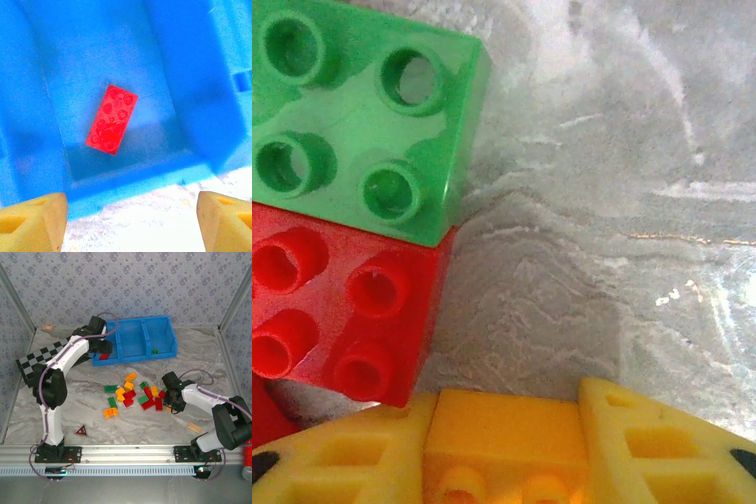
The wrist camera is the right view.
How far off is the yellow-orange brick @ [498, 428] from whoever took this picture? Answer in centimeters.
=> about 8.2 cm
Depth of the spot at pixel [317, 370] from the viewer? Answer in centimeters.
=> about 7.3 cm
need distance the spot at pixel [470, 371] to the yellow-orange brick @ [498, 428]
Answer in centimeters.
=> about 1.5 cm
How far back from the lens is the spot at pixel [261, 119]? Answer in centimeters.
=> about 6.0 cm
